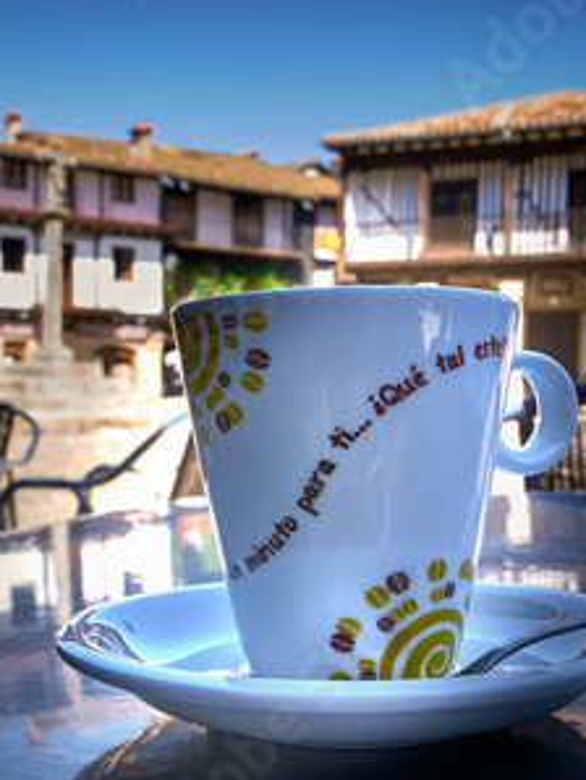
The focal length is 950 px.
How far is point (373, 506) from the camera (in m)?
0.41
